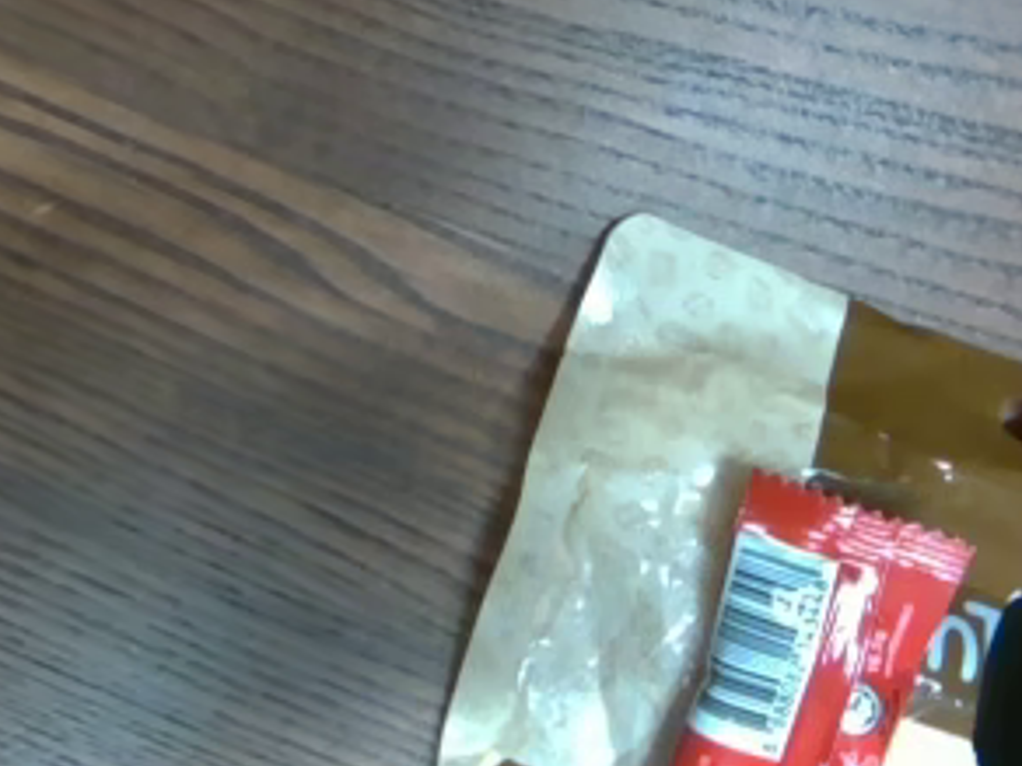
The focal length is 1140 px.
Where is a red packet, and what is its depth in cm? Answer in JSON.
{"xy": [838, 571], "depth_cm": 17.2}
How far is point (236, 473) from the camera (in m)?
0.21
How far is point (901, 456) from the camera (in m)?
0.19
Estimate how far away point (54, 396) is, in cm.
20.9
